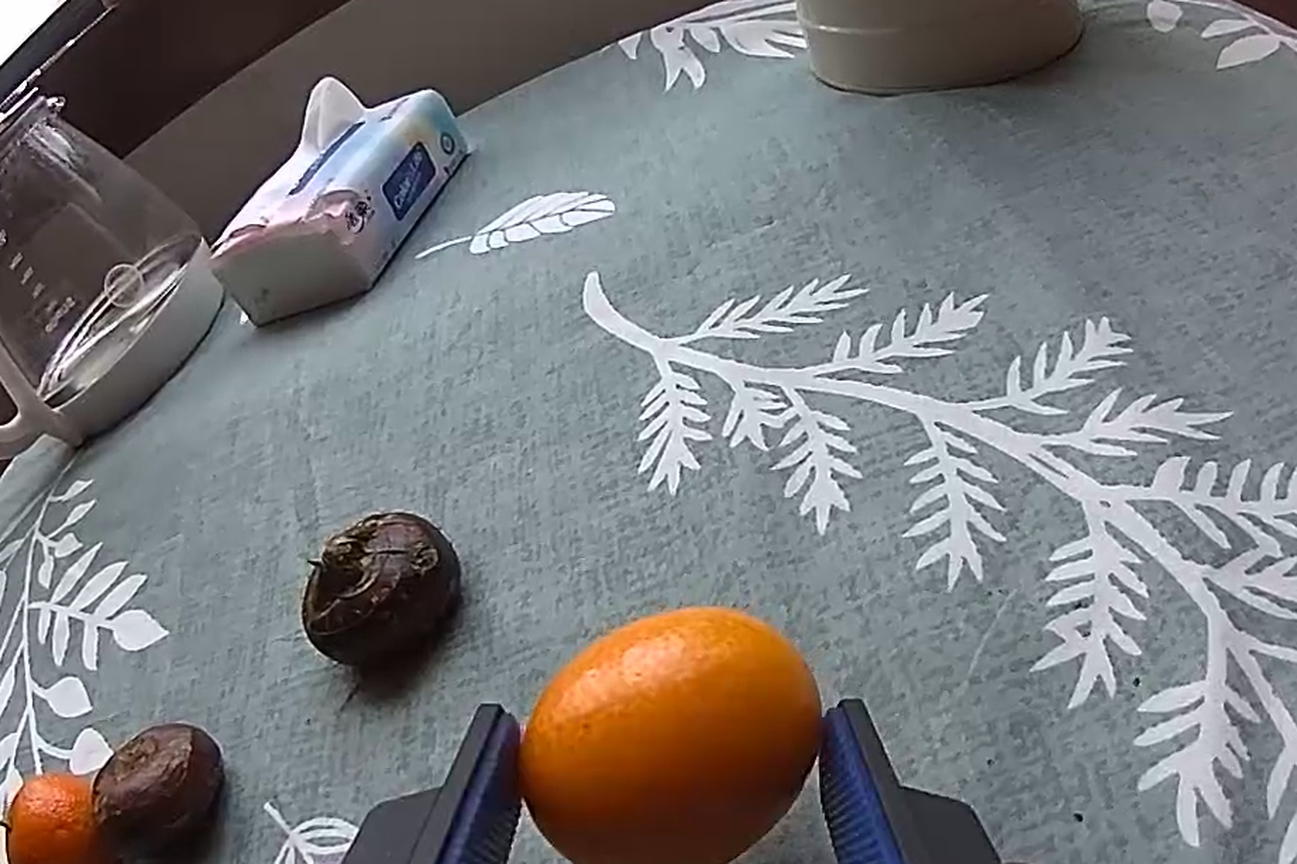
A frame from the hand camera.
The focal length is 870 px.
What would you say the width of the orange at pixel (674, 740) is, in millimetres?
About 44 millimetres

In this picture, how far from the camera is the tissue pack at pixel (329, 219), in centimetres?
About 35.5 centimetres

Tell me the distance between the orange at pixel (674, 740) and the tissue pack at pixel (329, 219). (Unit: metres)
About 0.330 metres

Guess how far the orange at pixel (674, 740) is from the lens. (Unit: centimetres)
About 11.0 centimetres

